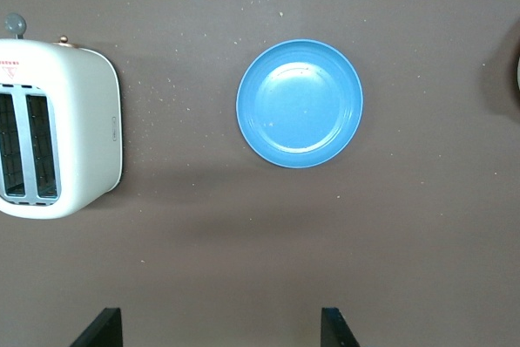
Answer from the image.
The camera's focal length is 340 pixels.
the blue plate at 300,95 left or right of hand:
right
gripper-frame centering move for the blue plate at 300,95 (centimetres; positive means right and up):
[9.9, 17.5]
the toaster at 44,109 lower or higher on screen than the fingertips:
higher
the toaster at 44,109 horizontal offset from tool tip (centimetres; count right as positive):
-25.2
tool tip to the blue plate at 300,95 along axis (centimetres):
39.6
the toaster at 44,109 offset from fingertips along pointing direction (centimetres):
28.9
